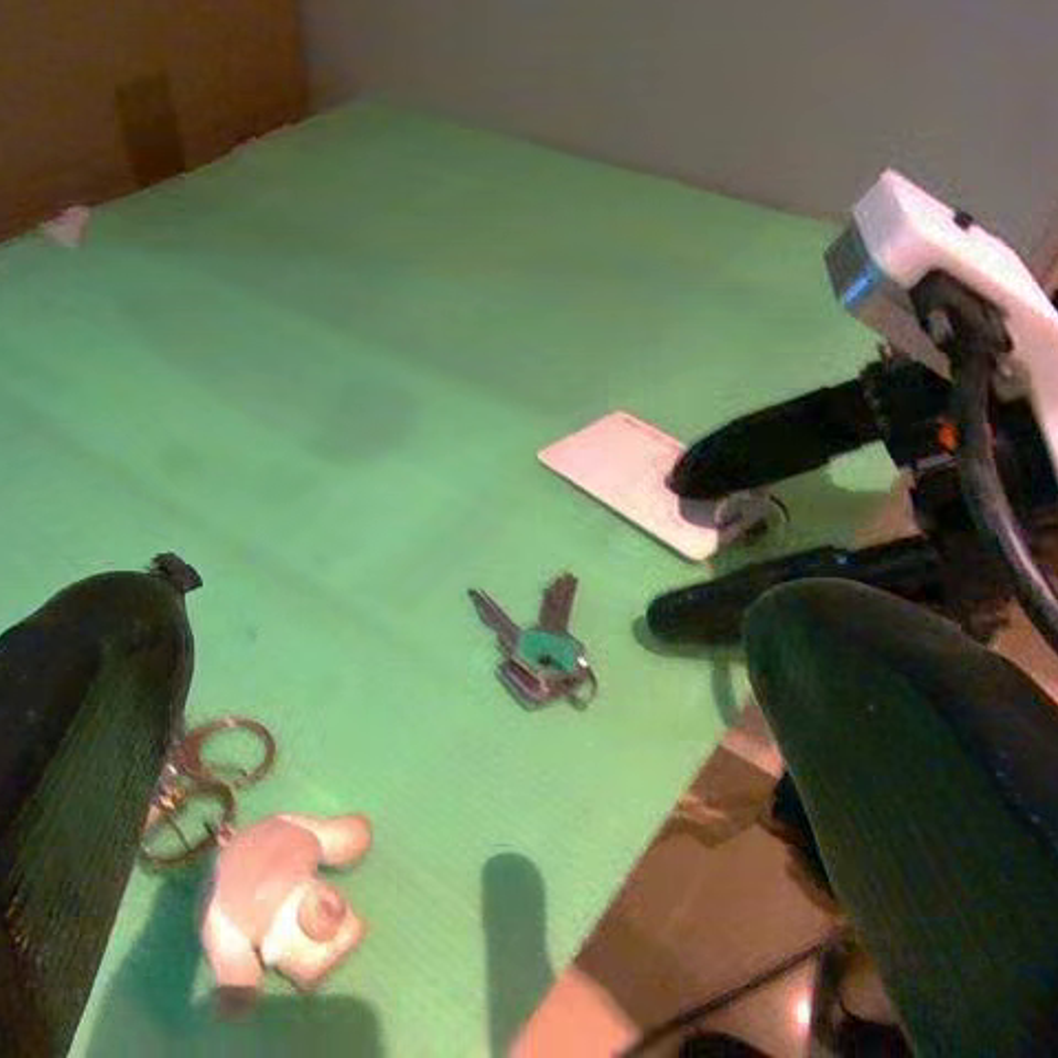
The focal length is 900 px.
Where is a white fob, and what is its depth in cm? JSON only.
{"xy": [274, 893], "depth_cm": 22.2}
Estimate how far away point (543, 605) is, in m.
0.310
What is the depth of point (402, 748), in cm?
27.0
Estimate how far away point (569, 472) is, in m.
0.360
